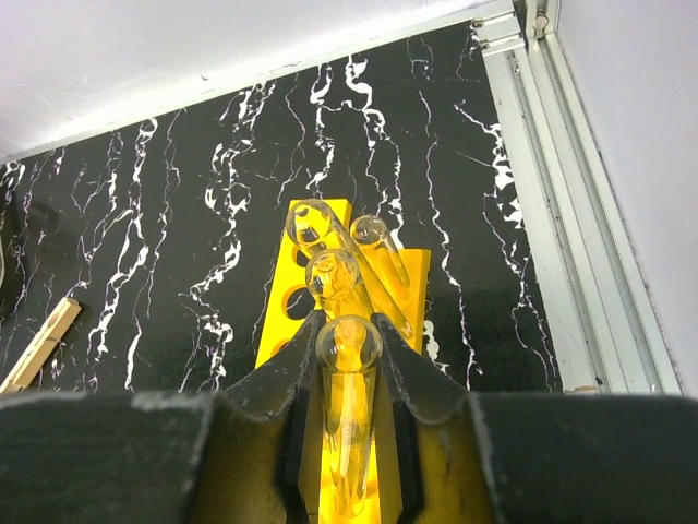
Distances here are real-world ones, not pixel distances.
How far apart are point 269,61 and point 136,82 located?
163 millimetres

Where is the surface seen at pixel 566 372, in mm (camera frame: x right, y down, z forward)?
(144, 72, 286)

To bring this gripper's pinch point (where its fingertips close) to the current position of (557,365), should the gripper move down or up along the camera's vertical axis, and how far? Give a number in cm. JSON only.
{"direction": "down", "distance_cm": 4.4}

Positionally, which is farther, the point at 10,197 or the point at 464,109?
the point at 10,197

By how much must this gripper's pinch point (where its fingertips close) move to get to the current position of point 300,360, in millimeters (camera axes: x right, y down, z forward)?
(-10, 2, -51)

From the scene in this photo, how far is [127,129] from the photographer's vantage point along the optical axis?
510 millimetres

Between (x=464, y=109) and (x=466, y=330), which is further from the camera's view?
(x=464, y=109)

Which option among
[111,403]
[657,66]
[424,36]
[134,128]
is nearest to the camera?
[111,403]

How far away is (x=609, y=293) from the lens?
1.054 ft

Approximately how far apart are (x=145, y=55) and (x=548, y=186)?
43.7 centimetres

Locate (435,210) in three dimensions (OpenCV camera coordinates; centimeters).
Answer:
(6.6, -4.5, 34.3)

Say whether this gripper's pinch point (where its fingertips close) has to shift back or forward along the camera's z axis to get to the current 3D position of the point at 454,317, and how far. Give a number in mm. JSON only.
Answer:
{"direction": "forward", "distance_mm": 158}

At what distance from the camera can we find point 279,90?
0.451m

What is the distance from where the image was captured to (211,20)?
0.430 metres

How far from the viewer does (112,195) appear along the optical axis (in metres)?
0.472

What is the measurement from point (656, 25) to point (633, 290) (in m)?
0.179

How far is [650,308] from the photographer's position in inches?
12.38

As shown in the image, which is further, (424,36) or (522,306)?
(424,36)

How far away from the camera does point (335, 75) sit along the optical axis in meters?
0.435

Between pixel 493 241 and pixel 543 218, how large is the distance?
0.159 feet

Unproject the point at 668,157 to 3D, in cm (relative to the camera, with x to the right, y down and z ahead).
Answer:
(20.3, -7.0, 27.3)

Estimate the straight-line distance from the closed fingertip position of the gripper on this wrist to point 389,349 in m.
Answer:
0.046

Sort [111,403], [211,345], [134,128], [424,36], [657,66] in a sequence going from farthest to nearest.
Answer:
[134,128] → [424,36] → [211,345] → [657,66] → [111,403]

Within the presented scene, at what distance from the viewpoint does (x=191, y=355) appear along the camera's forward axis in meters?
0.364

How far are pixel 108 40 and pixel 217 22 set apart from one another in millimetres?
120

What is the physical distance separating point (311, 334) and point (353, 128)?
32.0 centimetres

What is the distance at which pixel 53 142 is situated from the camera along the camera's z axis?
0.548m
